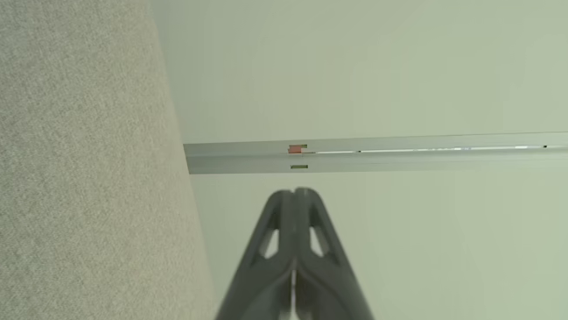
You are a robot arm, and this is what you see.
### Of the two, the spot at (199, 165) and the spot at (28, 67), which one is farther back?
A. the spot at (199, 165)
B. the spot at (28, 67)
A. the spot at (199, 165)

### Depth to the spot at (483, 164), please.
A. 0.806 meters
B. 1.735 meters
A. 0.806 meters

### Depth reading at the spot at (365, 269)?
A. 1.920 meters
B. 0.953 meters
B. 0.953 meters

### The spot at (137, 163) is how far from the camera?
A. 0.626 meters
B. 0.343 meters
B. 0.343 meters

